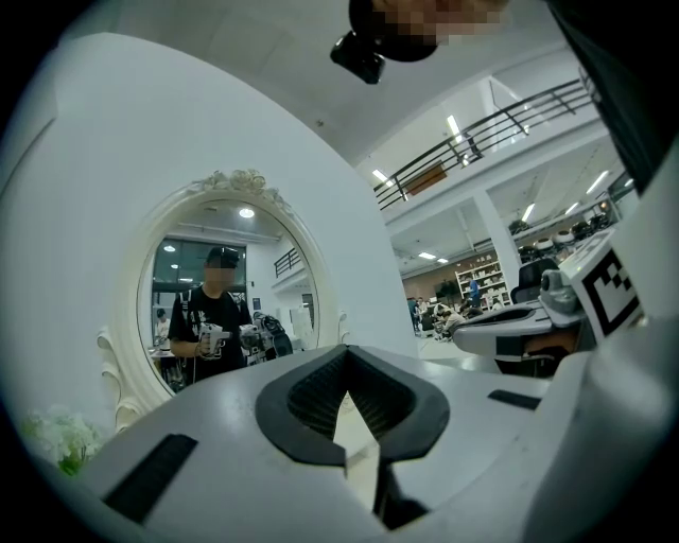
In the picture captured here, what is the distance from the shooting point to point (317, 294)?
48.6cm

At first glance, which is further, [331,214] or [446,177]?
[446,177]

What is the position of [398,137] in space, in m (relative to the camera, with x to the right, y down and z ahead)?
(1.494, -3.490, 3.341)

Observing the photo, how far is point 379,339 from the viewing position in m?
0.614

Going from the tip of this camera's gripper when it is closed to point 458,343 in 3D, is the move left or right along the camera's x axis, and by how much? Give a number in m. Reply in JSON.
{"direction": "right", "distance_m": 0.113}

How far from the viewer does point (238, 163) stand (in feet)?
1.248

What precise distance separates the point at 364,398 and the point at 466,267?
20.350ft

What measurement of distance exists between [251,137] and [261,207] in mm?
327

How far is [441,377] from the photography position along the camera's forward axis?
5.9 centimetres

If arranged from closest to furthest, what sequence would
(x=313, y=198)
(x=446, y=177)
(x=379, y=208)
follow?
(x=313, y=198)
(x=379, y=208)
(x=446, y=177)

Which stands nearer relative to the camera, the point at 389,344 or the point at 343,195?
the point at 389,344

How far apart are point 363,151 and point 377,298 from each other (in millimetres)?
4564

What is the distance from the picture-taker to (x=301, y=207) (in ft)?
1.723

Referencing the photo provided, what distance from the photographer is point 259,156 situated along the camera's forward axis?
44.9cm

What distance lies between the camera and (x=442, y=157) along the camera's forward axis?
2358mm

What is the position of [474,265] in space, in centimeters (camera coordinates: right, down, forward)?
(452.5, -16.4, 451.0)

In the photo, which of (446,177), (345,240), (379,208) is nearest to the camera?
(345,240)

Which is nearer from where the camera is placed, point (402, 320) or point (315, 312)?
point (315, 312)

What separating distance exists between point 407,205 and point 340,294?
2.751 metres

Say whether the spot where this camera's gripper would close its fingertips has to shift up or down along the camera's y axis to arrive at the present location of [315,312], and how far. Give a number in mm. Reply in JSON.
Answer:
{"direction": "down", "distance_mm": 73}

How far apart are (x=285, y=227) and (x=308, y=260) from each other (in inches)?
4.89

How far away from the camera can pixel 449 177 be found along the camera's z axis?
207.6cm

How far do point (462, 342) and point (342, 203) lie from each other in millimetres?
739

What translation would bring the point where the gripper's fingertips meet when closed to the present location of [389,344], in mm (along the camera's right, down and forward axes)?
(210, 277, 553)

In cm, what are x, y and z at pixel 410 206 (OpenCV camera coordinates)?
(122.9, -115.0, 262.0)

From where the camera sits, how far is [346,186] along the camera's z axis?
85.2 cm

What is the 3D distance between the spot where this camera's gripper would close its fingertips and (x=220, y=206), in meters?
0.463
